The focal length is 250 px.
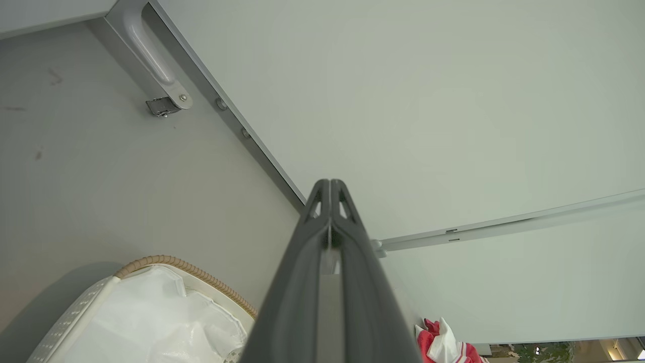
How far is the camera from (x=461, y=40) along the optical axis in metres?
0.457

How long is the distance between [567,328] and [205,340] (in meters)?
1.627

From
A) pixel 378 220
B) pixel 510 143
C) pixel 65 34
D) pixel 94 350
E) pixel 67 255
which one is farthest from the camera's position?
pixel 378 220

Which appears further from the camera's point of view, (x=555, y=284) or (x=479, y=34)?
(x=555, y=284)

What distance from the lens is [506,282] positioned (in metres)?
0.940

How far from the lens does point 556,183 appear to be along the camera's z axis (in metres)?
0.620

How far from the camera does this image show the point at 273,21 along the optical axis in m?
0.495

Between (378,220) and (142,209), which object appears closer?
(142,209)

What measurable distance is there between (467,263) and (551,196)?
384mm

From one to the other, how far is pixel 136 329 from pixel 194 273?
0.391 ft

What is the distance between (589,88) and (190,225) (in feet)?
2.853

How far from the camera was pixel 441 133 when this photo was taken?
0.590 m

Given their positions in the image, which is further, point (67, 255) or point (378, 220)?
point (378, 220)

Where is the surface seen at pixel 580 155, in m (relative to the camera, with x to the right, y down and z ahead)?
(0.612, -0.042, 0.553)

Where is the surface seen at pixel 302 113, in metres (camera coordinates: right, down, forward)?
(-0.051, -0.150, 0.621)

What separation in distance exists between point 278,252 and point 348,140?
0.397 m

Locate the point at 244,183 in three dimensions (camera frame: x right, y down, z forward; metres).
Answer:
(-0.226, 0.030, 0.708)

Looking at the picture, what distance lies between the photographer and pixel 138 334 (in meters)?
0.347

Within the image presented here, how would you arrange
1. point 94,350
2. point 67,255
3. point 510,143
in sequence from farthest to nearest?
point 510,143 → point 67,255 → point 94,350

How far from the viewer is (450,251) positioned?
87.6 centimetres

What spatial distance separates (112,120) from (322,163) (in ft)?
1.584

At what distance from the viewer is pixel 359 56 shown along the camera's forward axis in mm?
512

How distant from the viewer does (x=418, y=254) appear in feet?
3.002
